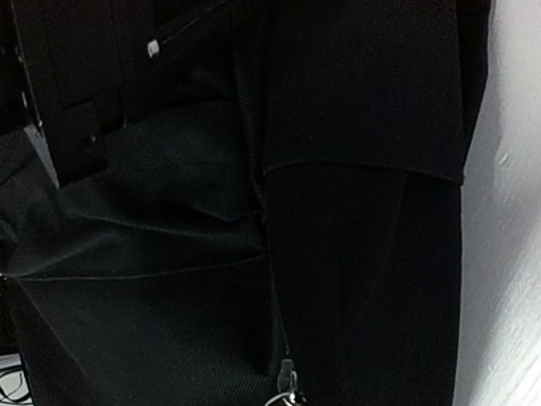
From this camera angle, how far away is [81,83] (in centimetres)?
10.4

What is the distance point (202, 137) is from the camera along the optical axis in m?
0.161

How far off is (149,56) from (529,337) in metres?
0.172

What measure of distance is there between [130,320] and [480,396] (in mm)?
157

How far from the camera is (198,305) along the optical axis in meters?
0.172

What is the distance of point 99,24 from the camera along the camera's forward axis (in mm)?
103

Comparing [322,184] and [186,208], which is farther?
[186,208]

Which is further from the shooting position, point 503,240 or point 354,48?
point 503,240

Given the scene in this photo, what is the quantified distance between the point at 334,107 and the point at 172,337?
10.8 centimetres

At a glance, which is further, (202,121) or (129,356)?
(129,356)

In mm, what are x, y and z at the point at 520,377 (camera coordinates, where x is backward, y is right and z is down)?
(-163, 104, 73)

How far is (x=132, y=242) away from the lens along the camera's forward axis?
17.9 centimetres

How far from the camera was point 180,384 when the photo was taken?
6.82 inches

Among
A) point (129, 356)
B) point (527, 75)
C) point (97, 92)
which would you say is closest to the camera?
point (97, 92)

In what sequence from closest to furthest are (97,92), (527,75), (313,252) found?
(97,92)
(313,252)
(527,75)

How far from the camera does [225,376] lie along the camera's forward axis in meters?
0.164

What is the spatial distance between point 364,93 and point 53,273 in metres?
0.163

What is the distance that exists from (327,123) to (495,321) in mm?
112

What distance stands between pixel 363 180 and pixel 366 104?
0.078 feet

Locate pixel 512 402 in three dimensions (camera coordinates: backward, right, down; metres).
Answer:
(-0.165, 0.103, 0.085)

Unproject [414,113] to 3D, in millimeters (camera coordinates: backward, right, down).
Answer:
(-140, 46, -29)

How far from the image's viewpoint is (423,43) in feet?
0.459

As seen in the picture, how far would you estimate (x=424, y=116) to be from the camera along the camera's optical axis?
14.1cm
